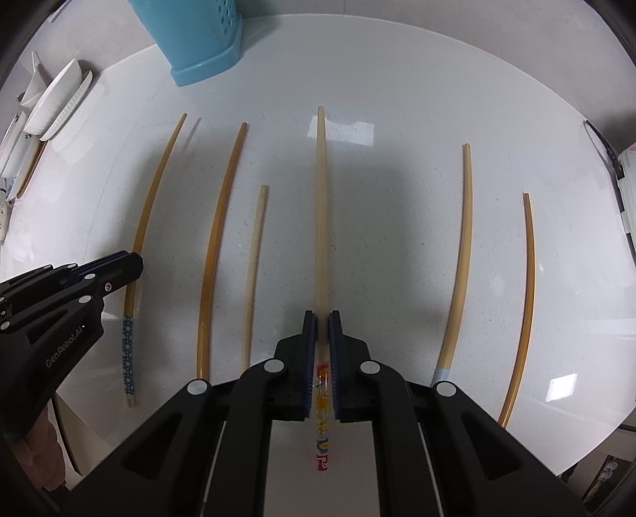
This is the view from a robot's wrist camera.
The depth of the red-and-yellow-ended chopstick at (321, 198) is 15.3 centimeters.
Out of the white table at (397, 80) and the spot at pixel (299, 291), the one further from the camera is the white table at (397, 80).
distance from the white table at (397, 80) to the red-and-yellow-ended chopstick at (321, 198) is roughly 14.6 centimeters
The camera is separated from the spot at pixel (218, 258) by 14.7 centimeters.
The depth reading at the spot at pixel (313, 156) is 15.9 centimeters.
